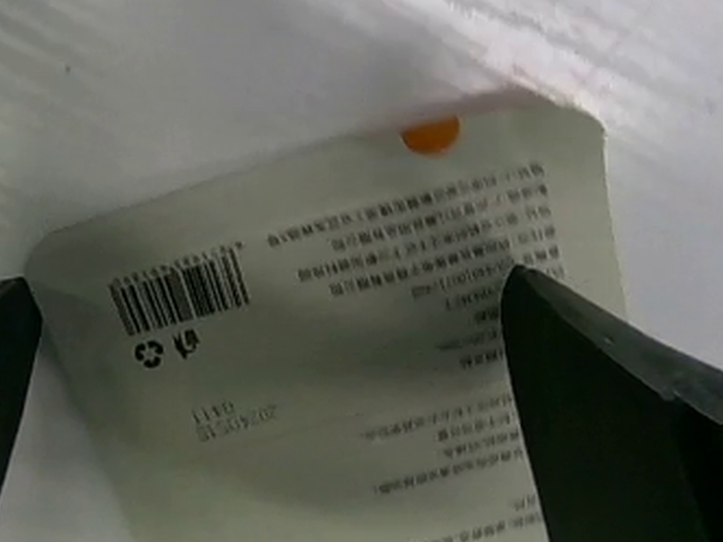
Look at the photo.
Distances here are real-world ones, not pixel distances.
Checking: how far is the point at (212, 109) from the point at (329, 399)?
58 millimetres
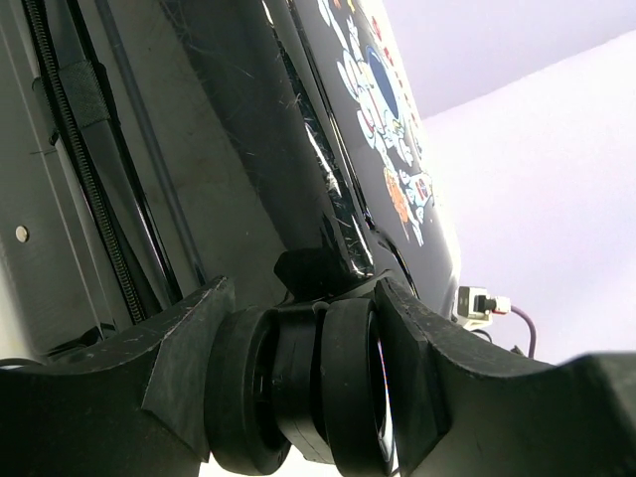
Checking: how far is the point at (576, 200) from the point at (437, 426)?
828 millimetres
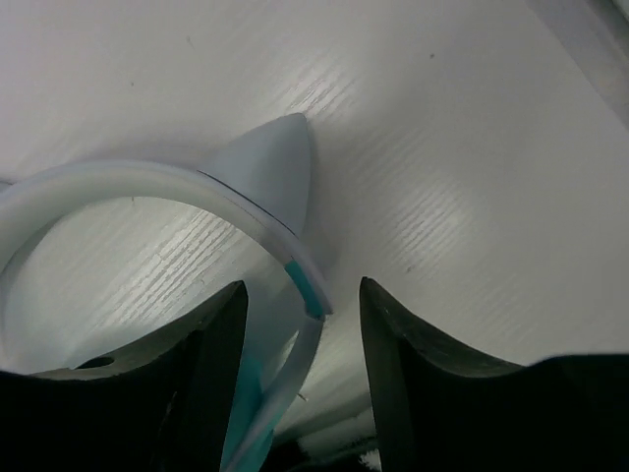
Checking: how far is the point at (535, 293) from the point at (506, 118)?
87 millimetres
